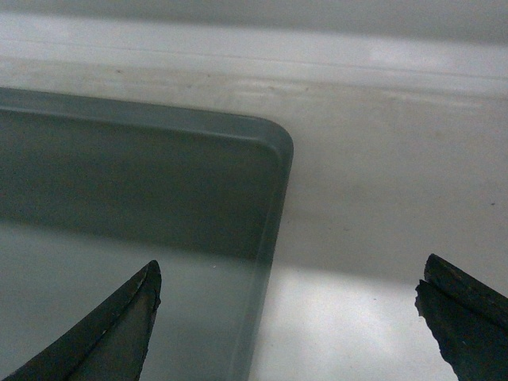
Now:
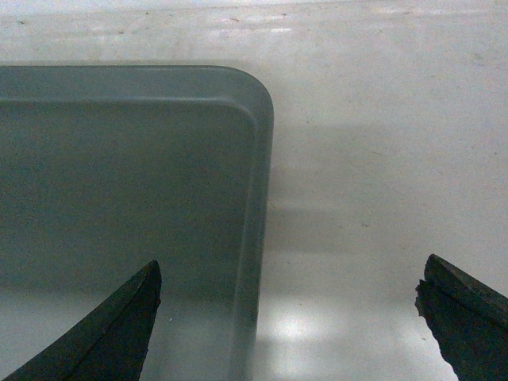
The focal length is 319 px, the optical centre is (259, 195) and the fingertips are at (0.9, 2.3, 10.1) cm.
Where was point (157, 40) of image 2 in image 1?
[215, 94]
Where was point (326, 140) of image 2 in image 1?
[327, 175]
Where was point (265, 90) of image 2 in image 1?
[289, 137]
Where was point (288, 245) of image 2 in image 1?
[295, 236]
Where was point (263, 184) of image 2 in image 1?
[281, 195]
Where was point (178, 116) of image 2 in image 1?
[225, 146]
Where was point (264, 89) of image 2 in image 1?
[289, 136]
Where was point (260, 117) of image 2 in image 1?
[283, 154]
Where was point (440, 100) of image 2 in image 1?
[407, 159]
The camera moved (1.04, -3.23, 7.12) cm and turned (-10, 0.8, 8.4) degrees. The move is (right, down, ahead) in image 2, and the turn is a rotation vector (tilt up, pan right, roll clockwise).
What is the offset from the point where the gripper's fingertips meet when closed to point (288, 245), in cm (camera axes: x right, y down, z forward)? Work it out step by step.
In image 1: (295, 236)
Lens distortion: small
Corrected for the turn = (295, 236) rotated by (10, -0.8, -8.4) degrees = (292, 175)
Disparity in y = 175 - 245 = -70 px
Pixels from centre = 175 - 195 = -20 px
Depth = (focal length * move down - pixels from centre * move ahead) / disparity = (319 * (-3.23) - (-20) * 7.12) / (-70) = (-1030.37 - (-142.4)) / (-70) = -887.97 / (-70) = 12.7 cm
Right of the camera = (x - centre x) * depth / focal length = (288 - 259) * 12.7 / 319 = 1.2 cm
Down from the camera = (y - centre y) * depth / focal length = (245 - 195) * 12.7 / 319 = 2.0 cm
From the fingertips = (right, down, depth) - fingertips = (1.2, 2.0, 12.7) - (0.9, 2.3, 10.1) = (0.3, -0.3, 2.6) cm
Would closing now pinch that exact spot? no
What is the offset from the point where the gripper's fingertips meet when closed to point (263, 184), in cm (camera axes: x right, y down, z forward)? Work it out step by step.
In image 1: (281, 195)
Lens distortion: small
Corrected for the turn = (281, 195) rotated by (10, -0.8, -8.4) degrees = (272, 136)
Disparity in y = 136 - 184 = -48 px
Pixels from centre = 136 - 195 = -59 px
Depth = (focal length * move down - pixels from centre * move ahead) / disparity = (319 * (-3.23) - (-59) * 7.12) / (-48) = (-1030.37 - (-420.08)) / (-48) = -610.29 / (-48) = 12.7 cm
Right of the camera = (x - centre x) * depth / focal length = (263 - 259) * 12.7 / 319 = 0.2 cm
Down from the camera = (y - centre y) * depth / focal length = (184 - 195) * 12.7 / 319 = -0.4 cm
From the fingertips = (right, down, depth) - fingertips = (0.2, -0.4, 12.7) - (0.9, 2.3, 10.1) = (-0.7, -2.7, 2.6) cm
Would closing now pinch that exact spot? no
